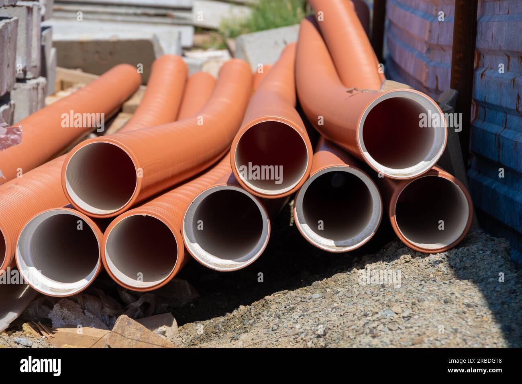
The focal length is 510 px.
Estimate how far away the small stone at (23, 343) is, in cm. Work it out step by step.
Edges: (14, 338), (32, 344)
Actual size ≈ 12.2 cm
Apparent size = √((32 − 14)² + (344 − 338)²) = 19 px
Depth = focal length × actual size / apparent size = 510 × 12.2 / 19 = 327.5 cm
